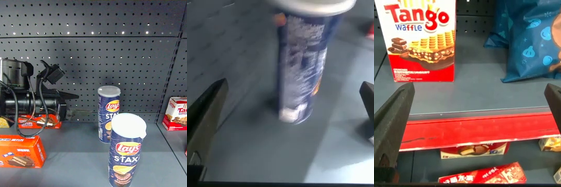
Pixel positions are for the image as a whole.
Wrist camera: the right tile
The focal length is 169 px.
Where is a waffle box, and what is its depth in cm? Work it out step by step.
Position in the image: (420, 39)
Endpoints: (384, 41), (455, 41)
Apparent size = 455 - 384 = 71 px
True size ≈ 9.7 cm
Distance from the camera = focal length * true size / apparent size = 169 * 9.7 / 71 = 23.1 cm
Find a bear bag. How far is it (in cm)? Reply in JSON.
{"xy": [552, 39], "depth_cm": 25.7}
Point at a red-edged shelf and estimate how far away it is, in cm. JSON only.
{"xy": [485, 127], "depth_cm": 23.3}
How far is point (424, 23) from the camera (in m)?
0.220
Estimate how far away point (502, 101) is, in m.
0.250
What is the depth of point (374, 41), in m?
0.388
